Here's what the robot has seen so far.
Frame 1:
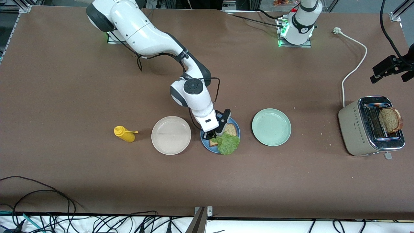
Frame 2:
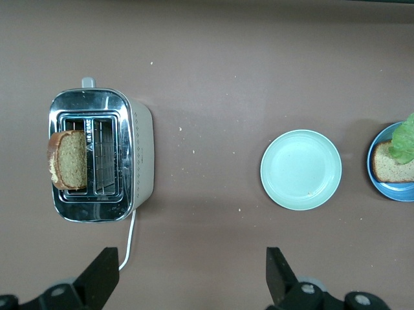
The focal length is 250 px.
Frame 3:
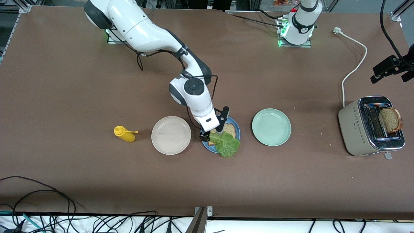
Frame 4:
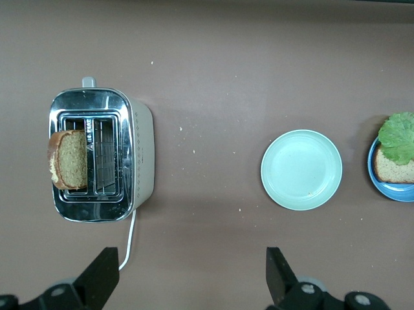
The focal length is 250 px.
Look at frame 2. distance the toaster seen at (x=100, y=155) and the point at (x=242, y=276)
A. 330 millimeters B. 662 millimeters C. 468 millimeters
C.
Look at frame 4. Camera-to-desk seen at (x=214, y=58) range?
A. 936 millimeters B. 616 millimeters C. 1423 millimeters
B.
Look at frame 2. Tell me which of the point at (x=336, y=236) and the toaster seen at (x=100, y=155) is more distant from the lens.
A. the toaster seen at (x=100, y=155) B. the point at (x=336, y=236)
B.
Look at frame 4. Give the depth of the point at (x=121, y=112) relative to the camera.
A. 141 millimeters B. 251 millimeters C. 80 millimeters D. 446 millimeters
D.
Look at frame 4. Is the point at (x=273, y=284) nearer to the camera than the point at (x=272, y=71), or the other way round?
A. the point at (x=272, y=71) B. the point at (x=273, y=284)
B.
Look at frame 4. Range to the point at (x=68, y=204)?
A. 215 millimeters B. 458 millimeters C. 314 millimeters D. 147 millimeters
B.
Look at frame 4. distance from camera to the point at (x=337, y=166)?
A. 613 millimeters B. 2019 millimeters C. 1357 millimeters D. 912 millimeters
A.
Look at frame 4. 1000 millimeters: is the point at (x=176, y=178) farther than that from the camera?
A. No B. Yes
A.
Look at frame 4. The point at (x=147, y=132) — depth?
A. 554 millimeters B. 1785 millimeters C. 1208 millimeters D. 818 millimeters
A.
